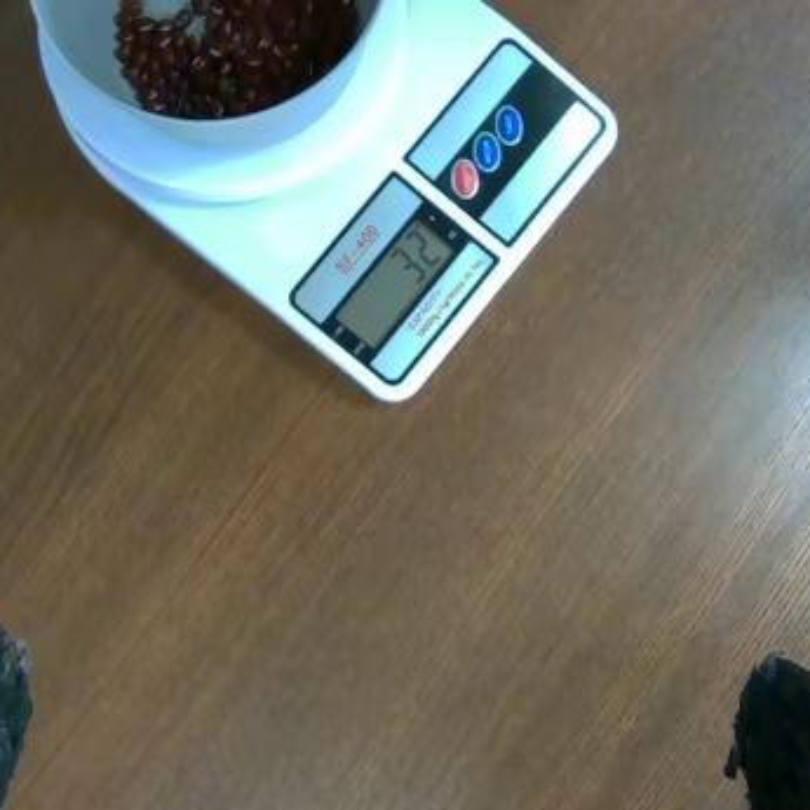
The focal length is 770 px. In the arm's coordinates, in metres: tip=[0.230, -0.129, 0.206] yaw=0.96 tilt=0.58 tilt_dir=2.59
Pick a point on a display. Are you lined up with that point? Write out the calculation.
Display: at (412, 266)
Where the gripper would land: (410, 571)
Offset right in the image ~ 0.000 m
Offset up in the image ~ 0.121 m
Image right, in the arm's axes = (cos(yaw), sin(yaw)) = (cos(0.96), sin(0.96)) = (0.574, 0.819)
Image up, in the arm's axes = (-sin(yaw), cos(yaw)) = (-0.819, 0.574)
Move = offset right * image right + offset up * image up = 0.000 * (0.574, 0.819) + 0.121 * (-0.819, 0.574) = (-0.099, 0.069) m
New position = tip + move = (0.230, -0.129) + (-0.099, 0.069) = (0.131, -0.060) m
Distance to move = sqrt((-0.099)**2 + 0.069**2) = 0.121 m
Lined up (within 0.02 m)? 0.121 >= 0.02, so no
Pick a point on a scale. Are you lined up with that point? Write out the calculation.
Scale: at (372, 221)
Where the gripper would land: (410, 571)
Offset right in the image ~ -0.016 m
Offset up in the image ~ 0.138 m
Image right, in the arm's axes = (cos(yaw), sin(yaw)) = (cos(0.96), sin(0.96)) = (0.574, 0.819)
Image up, in the arm's axes = (-sin(yaw), cos(yaw)) = (-0.819, 0.574)
Move = offset right * image right + offset up * image up = -0.016 * (0.574, 0.819) + 0.138 * (-0.819, 0.574) = (-0.122, 0.066) m
New position = tip + move = (0.230, -0.129) + (-0.122, 0.066) = (0.108, -0.063) m
Distance to move = sqrt((-0.122)**2 + 0.066**2) = 0.139 m
Lined up (within 0.02 m)? 0.139 >= 0.02, so no
